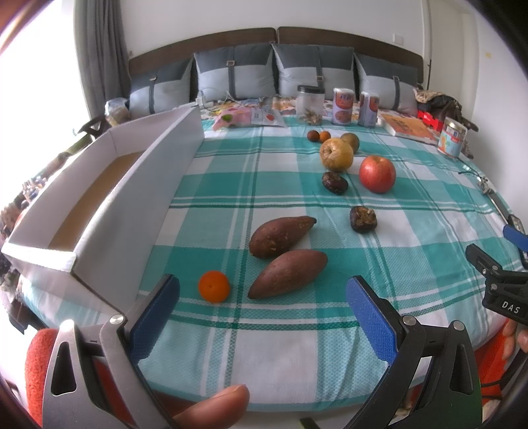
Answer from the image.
How wide must the gripper open to fit around the sweet potato near (296, 268) (m)? Leave out the unit.
0.036
Straight-line distance, the white cardboard box near (105, 262) to the sweet potato near (296, 268) (m)? Leave out the unit.
0.183
Which of the red apple near (376, 170) and the white cardboard box near (105, 262) is at the greater distance from the camera?
red apple
From the camera, how far is the sweet potato near (296, 268) (m)? Leave out the unit.
0.180
Tell me how far into the scene the green checked bedspread near (299, 349) sits, measured from the camera. Report lengths in m. Leave out the unit.
0.153
